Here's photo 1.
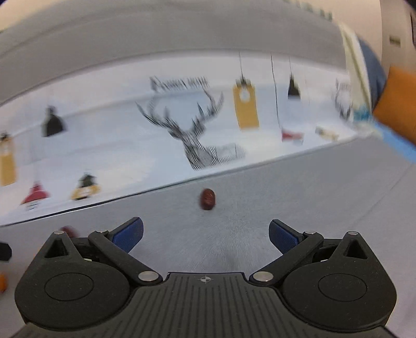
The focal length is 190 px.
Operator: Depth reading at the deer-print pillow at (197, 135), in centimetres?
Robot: 41.5
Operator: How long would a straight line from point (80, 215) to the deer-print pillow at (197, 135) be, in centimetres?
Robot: 28.3
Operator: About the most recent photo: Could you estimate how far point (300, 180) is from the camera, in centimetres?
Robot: 32.2
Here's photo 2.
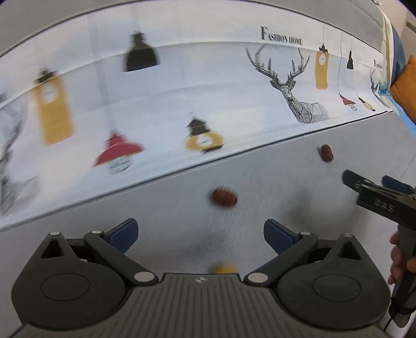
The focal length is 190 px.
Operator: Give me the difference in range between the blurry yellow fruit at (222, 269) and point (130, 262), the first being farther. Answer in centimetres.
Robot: 11.9
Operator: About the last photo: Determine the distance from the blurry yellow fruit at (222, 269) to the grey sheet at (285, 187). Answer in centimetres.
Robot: 14.9
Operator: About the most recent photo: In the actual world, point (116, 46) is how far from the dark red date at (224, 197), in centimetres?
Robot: 27.6
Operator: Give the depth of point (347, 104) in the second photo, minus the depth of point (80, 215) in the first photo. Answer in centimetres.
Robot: 16.2
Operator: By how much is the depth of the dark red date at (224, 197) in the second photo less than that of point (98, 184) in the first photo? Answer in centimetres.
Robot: 8.6
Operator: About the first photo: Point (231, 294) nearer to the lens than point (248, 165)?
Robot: yes
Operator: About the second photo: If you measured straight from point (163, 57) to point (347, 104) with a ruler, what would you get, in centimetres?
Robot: 50.5
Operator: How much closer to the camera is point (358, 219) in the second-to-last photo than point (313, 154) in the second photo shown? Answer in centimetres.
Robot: 7.2
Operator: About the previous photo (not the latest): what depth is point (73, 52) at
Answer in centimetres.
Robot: 27.8
